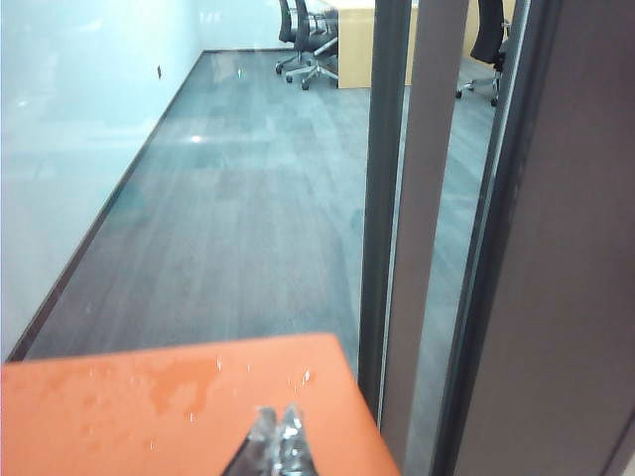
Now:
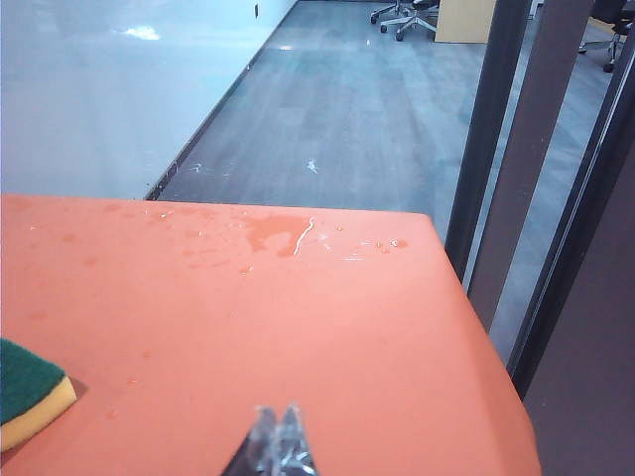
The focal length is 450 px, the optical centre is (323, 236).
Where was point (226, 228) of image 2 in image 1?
[127, 387]
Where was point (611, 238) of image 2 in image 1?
[504, 335]
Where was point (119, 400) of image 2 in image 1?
out of view
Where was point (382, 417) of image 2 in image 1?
out of view
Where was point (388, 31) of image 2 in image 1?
[294, 80]
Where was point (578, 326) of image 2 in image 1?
[490, 413]
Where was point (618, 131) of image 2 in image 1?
[493, 244]
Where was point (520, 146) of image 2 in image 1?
[408, 274]
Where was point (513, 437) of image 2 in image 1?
out of view
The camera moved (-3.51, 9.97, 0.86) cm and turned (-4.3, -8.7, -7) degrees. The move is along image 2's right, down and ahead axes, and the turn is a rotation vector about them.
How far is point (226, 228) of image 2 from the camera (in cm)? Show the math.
Same point in image 1: (127, 387)
Lens distortion: small
With the camera's turn undone = (127, 387) rotated by (4.3, 8.7, 7) degrees = (193, 324)
Shift in y = 324 - 228 = 96 px
Pixels from centre = 324 - 236 = 88 px
Depth = (focal length * move down - pixels from centre * move ahead) / shift = (450 * 9.97 - 88 * 0.86) / 96 = (4486.5 - 75.68) / 96 = 4410.82 / 96 = 45.9 cm
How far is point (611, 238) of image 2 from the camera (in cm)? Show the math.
Same point in image 1: (504, 335)
Lens distortion: small
With the camera's turn undone = (504, 335) rotated by (4.3, 8.7, 7) degrees = (573, 333)
Shift in y = 333 - 238 = 95 px
Pixels from centre = 333 - 236 = 97 px
Depth = (focal length * move down - pixels from centre * move ahead) / shift = (450 * 9.97 - 97 * 0.86) / 95 = (4486.5 - 83.42) / 95 = 4403.08 / 95 = 46.3 cm
